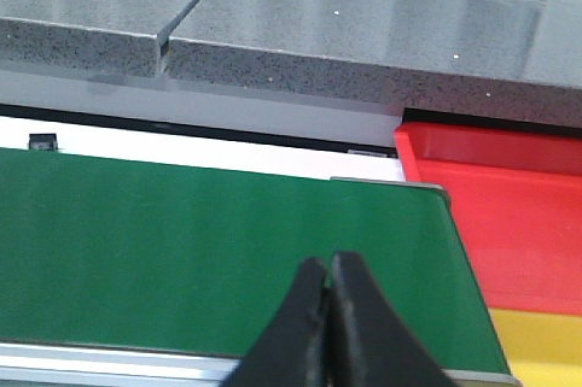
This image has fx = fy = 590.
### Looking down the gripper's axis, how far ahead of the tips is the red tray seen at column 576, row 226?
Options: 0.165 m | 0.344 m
0.344 m

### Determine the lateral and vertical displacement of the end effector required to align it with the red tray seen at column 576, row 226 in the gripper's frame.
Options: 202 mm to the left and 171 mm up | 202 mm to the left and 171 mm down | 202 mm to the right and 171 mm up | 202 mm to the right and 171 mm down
202 mm to the right and 171 mm down

